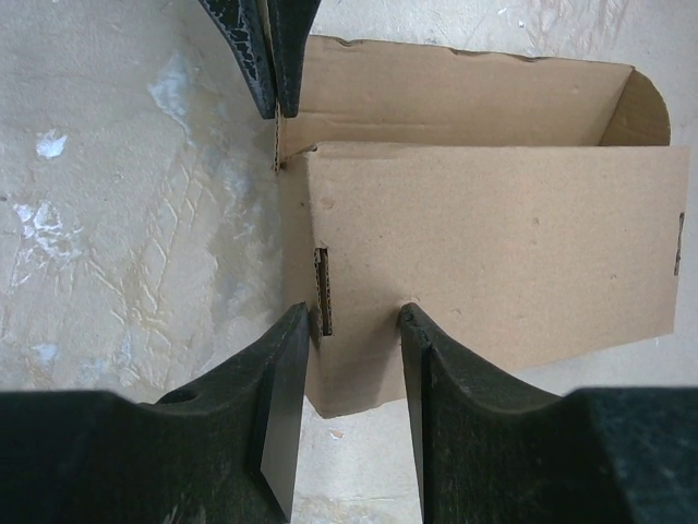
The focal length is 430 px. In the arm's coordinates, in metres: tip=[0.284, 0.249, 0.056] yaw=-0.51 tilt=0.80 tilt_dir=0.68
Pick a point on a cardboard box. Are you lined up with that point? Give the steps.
Cardboard box: pixel (447, 186)
Spot straight below the gripper: (352, 313)
Error right in the picture ≈ 0.034 m
Error up in the picture ≈ 0.043 m
Picture right, in the arm's axes = (cos(yaw), sin(yaw)) = (cos(-0.51), sin(-0.51)) = (0.873, -0.488)
Picture up, in the arm's axes = (-sin(yaw), cos(yaw)) = (0.488, 0.873)
Move = error right * picture right + error up * picture up = 0.034 * (0.873, -0.488) + 0.043 * (0.488, 0.873) = (0.051, 0.021) m
New position = tip + move = (0.284, 0.249) + (0.051, 0.021) = (0.335, 0.270) m
Distance to move = sqrt(0.051^2 + 0.021^2) = 0.055 m
Lined up (within 0.02 m)? 0.055 >= 0.02, so no
